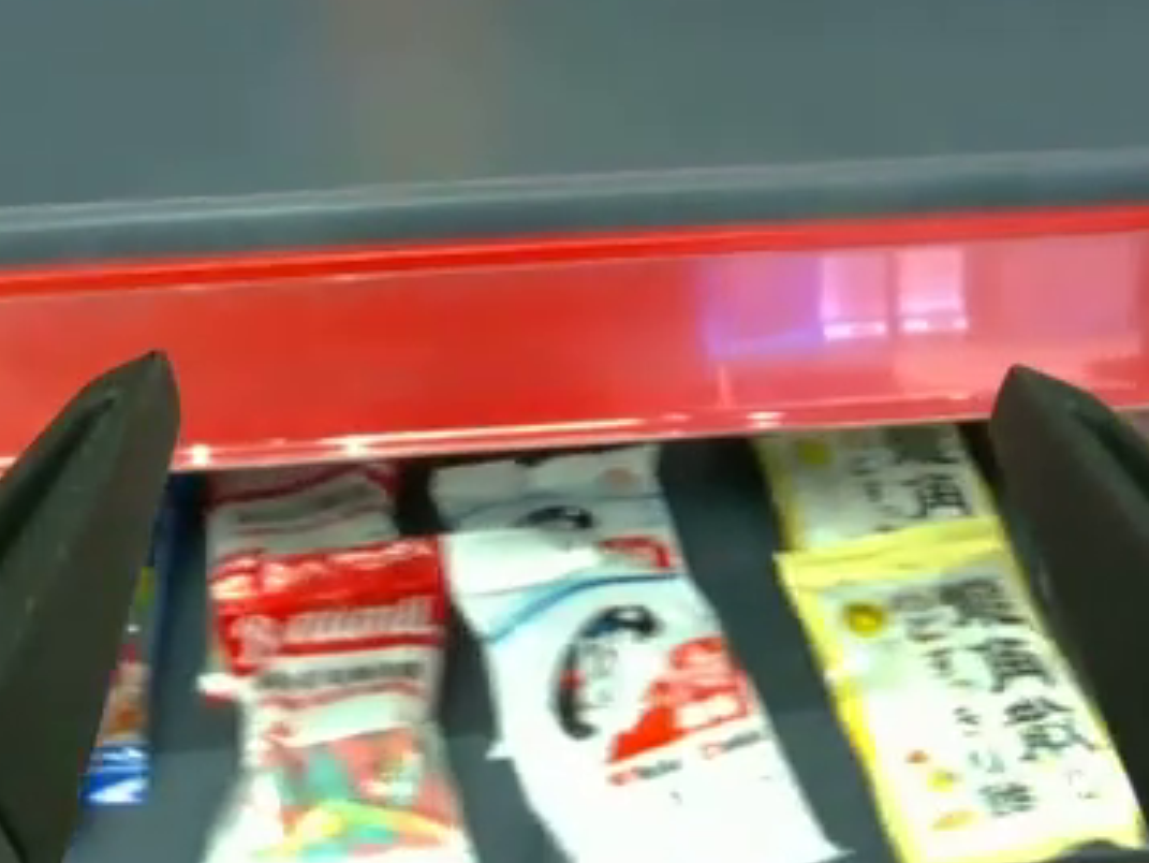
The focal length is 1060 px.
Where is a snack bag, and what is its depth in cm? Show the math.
Location: (989, 761)
Opposite edges: (896, 536), (1028, 861)
Span in the image = sqrt((1028 - 896)^2 + (861 - 536)^2) = 351 px
True span ≈ 17.4 cm
Distance = focal length * true span / span in the image = 1060 * 17.4 / 351 = 52.5 cm
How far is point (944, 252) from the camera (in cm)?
19.2
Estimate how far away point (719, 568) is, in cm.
58.9
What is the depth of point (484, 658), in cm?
54.3
